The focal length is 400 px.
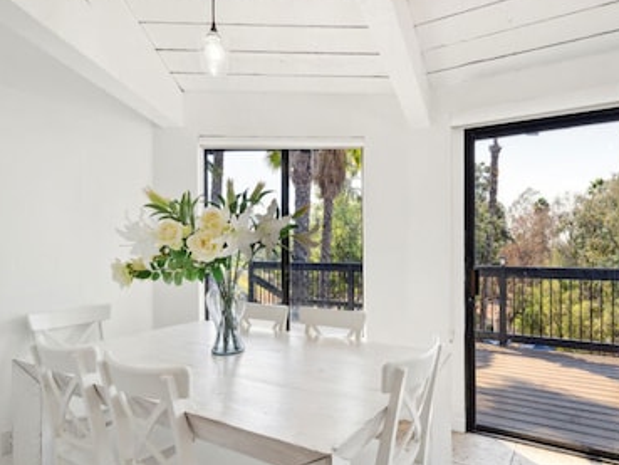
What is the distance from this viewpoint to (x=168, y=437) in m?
1.85

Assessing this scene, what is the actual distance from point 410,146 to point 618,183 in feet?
4.34

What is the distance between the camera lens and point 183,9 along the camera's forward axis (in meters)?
2.43

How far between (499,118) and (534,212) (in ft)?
2.35

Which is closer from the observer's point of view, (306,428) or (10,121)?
(306,428)

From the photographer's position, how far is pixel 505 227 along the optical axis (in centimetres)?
266

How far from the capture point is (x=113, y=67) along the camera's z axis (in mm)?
2347

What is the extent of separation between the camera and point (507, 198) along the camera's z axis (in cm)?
263

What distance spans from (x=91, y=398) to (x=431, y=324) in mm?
1985

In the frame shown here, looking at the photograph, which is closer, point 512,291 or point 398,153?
point 398,153

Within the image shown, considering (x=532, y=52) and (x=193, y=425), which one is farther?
(x=532, y=52)

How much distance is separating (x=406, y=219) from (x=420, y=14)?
126cm

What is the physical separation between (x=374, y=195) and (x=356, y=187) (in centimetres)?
34

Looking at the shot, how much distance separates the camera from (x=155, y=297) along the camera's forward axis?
319 centimetres

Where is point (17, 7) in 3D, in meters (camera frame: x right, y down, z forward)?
(-1.10, -0.86, 1.75)

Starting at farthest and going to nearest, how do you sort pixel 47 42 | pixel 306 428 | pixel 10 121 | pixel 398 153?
pixel 398 153 → pixel 10 121 → pixel 47 42 → pixel 306 428

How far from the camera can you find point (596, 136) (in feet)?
7.51

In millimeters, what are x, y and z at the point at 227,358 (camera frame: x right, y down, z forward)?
(-341, 557, 1779)

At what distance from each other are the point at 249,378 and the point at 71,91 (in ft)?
7.15

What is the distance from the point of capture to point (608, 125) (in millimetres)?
2195

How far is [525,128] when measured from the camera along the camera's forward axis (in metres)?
2.46

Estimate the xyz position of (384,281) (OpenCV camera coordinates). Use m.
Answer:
(0.57, 0.36, 2.83)

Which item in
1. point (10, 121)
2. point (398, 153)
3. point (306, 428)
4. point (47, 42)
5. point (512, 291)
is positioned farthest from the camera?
point (512, 291)
